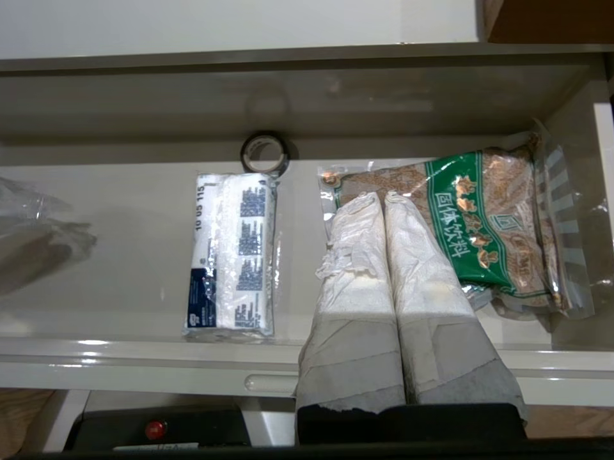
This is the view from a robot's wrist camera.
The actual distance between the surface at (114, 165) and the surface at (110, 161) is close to 9 mm.
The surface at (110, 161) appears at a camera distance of 582 mm.
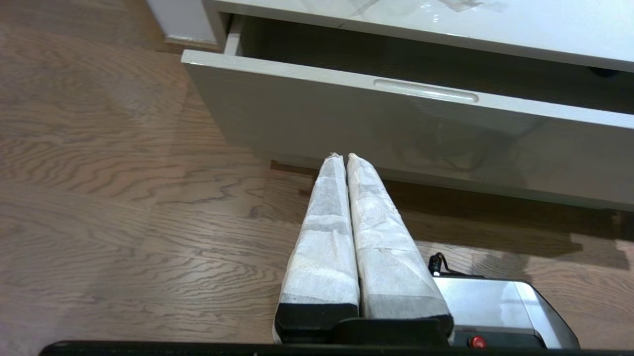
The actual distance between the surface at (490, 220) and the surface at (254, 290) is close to 695 mm.
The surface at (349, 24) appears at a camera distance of 390 mm.
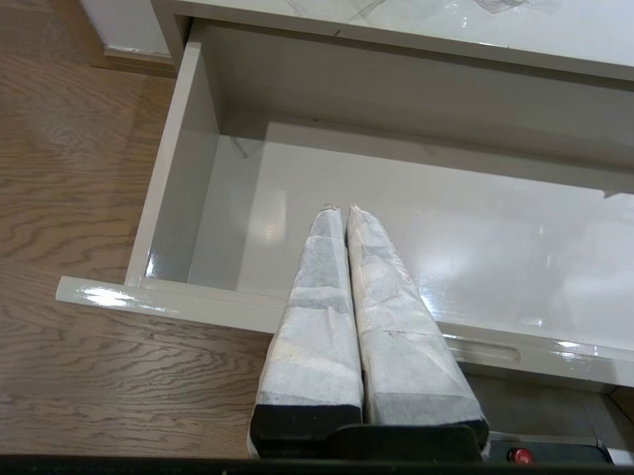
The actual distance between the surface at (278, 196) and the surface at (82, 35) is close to 761 mm.
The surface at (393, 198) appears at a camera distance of 564 mm.
